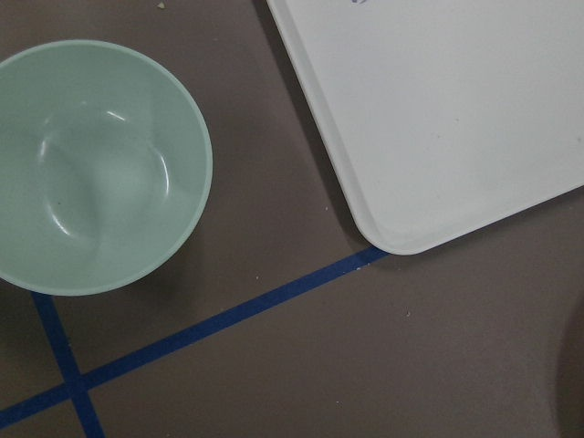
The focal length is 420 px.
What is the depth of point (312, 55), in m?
0.29
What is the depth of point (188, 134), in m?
0.23
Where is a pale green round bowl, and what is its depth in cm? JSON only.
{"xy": [92, 163], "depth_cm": 25.7}
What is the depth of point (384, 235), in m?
0.28
